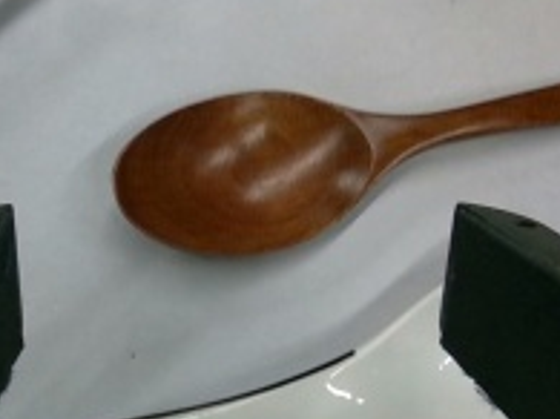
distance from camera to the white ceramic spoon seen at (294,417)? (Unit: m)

The white ceramic spoon seen at (294,417) has a depth from the camera of 0.154 metres.

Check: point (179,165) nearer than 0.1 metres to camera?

no

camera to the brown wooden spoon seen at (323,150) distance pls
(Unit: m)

The distance from the camera to the brown wooden spoon seen at (323,150) is 0.159 metres.

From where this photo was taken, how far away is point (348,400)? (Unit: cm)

Along the camera's viewing axis, point (348,400) is 15.8 centimetres out.

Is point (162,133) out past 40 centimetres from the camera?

no

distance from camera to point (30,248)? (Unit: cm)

From the viewpoint of this photo, point (30,248) is 15.1 centimetres away.

